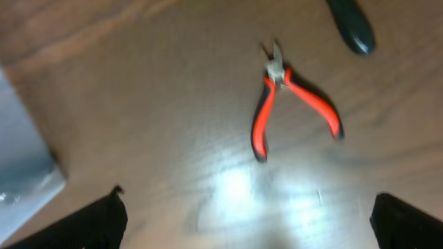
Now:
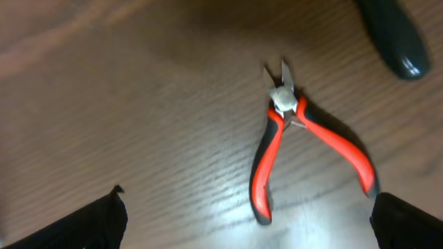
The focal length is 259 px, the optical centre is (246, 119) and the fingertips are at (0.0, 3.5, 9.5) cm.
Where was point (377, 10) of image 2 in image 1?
[339, 6]
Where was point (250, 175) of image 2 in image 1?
[251, 127]
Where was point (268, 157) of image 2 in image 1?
[264, 112]
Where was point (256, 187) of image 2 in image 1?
[256, 135]
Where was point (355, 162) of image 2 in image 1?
[326, 116]
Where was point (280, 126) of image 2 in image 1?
[272, 89]
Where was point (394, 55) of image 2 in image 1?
[351, 37]
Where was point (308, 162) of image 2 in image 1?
[293, 116]
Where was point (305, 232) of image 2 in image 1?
[292, 169]
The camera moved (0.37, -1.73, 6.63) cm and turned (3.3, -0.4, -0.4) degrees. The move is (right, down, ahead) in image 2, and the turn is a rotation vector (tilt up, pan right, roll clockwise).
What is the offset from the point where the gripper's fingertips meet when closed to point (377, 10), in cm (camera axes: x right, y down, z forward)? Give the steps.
Match in image 1: (339, 6)
Lens distortion: small
Without the rotation = (339, 6) rotated by (-3.3, 0.4, 0.4) degrees = (340, 24)
Parallax in x = 340 - 377 = -37 px
Pixels from centre = 340 - 246 = 94 px
Depth = (focal length · move right - pixels from centre · move ahead) / parallax = (259 · 0.37 - 94 · 6.63) / (-37) = (95.83 - 623.22) / (-37) = -527.39 / (-37) = 14.3 cm
Right of the camera ≈ 7.4 cm
Down from the camera ≈ -6.1 cm
Offset = (right, down, depth) - fingertips = (7.4, -6.1, 14.3) - (0.0, 3.5, 9.5) = (7.4, -9.6, 4.8) cm
Between the fingers? no
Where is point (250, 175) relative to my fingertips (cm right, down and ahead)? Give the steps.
Match in image 1: (251, 127)
Lens distortion: small
Without the rotation = (251, 127) rotated by (-3.3, 0.4, 0.4) degrees = (253, 142)
Parallax in y = 142 - 175 = -33 px
Pixels from centre = 142 - 119 = 23 px
Depth = (focal length · move down - pixels from centre · move ahead) / parallax = (259 · (-1.73) - 23 · 6.63) / (-33) = (-448.07 - 152.49) / (-33) = -600.56 / (-33) = 18.2 cm
Right of the camera = (x - centre x) · depth / focal length = (250 - 246) · 18.2 / 259 = 0.3 cm
Down from the camera = (y - centre y) · depth / focal length = (175 - 119) · 18.2 / 259 = 3.9 cm
Offset = (right, down, depth) - fingertips = (0.3, 3.9, 18.2) - (0.0, 3.5, 9.5) = (0.3, 0.4, 8.7) cm
Between the fingers? no
